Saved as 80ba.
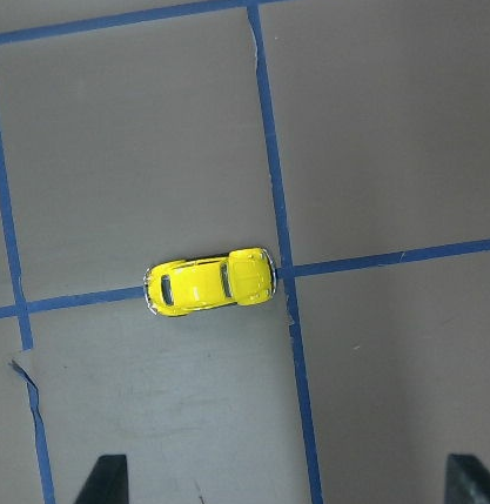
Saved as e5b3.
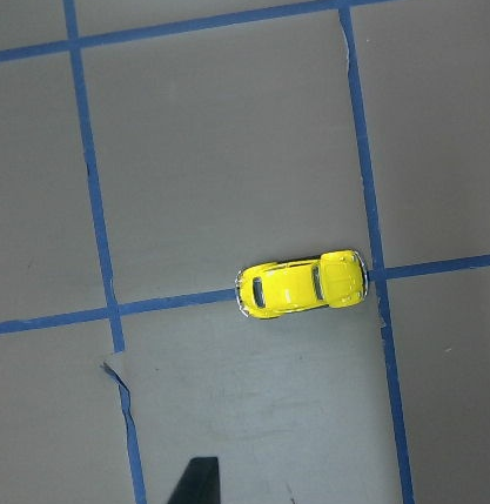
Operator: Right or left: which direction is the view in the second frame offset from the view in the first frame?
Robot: left
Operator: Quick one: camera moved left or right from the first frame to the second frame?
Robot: left
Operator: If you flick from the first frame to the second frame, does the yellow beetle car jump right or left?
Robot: right
